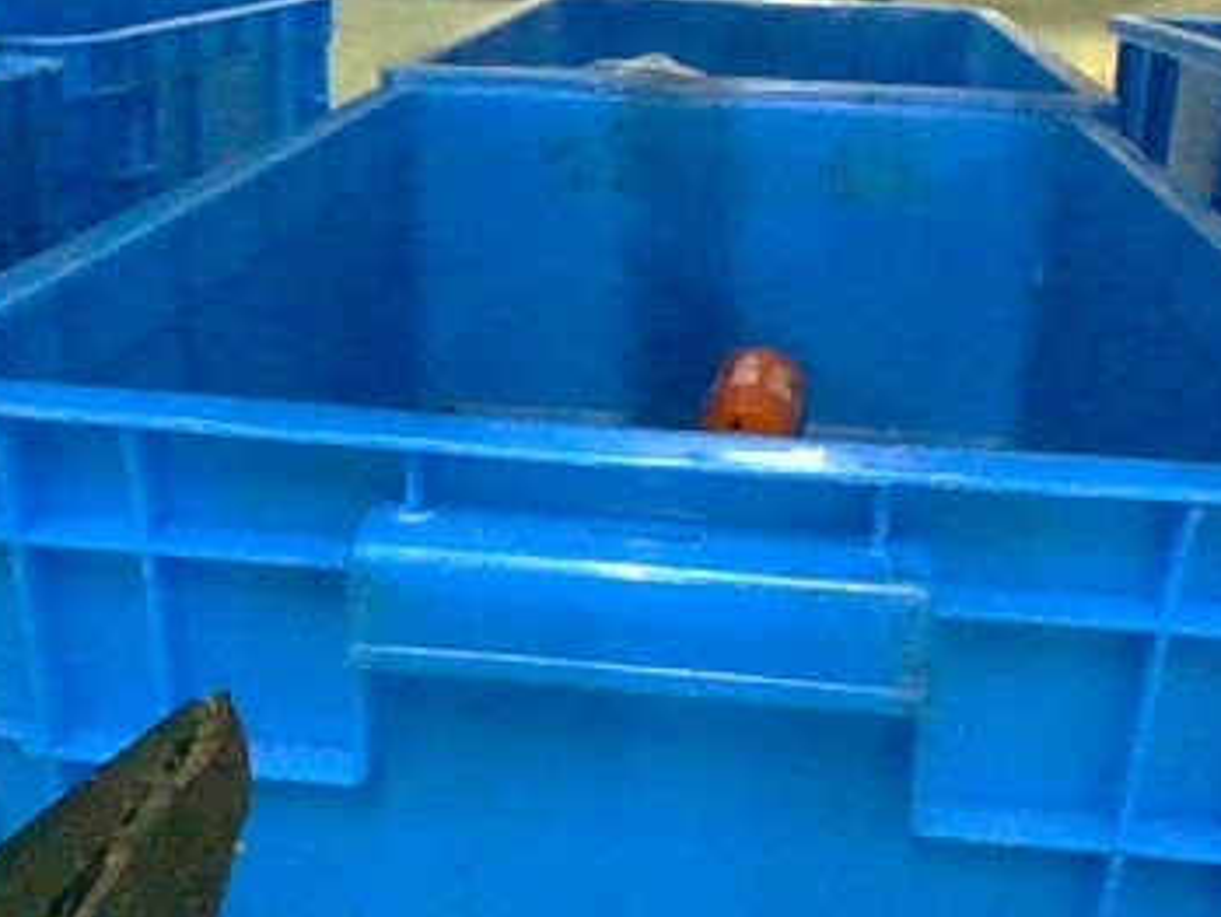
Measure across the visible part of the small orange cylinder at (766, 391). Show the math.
True size ≈ 4.2 cm
Endpoints: (710, 387), (801, 394)
Size in pixels = √((801 − 710)² + (394 − 387)²) = 91 px
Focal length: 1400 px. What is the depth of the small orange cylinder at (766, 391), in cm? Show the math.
Depth = focal length × true size ÷ size in pixels = 1400 × 4.2 ÷ 91 = 64.6 cm
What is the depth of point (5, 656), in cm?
28.9
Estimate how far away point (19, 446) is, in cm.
26.6
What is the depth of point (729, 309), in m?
0.681
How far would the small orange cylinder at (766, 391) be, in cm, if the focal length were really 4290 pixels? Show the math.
Depth = focal length × true size ÷ size in pixels = 4290 × 4.2 ÷ 91 = 198.0 cm
